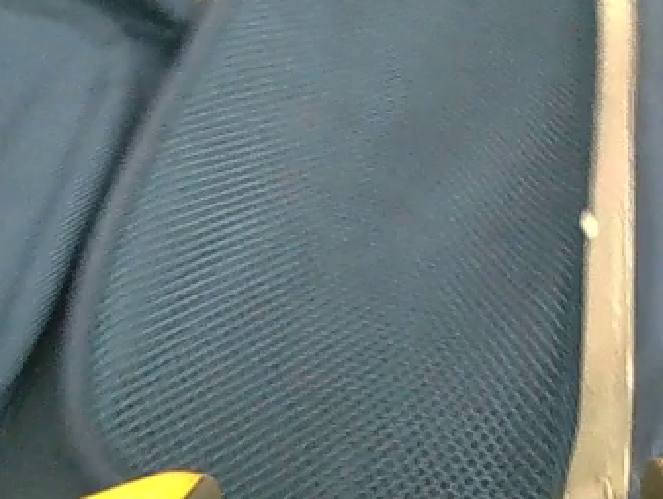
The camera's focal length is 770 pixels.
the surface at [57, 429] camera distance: 152 mm
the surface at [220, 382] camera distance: 154 mm
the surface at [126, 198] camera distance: 161 mm
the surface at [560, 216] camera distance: 182 mm
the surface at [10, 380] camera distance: 146 mm
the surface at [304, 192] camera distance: 176 mm
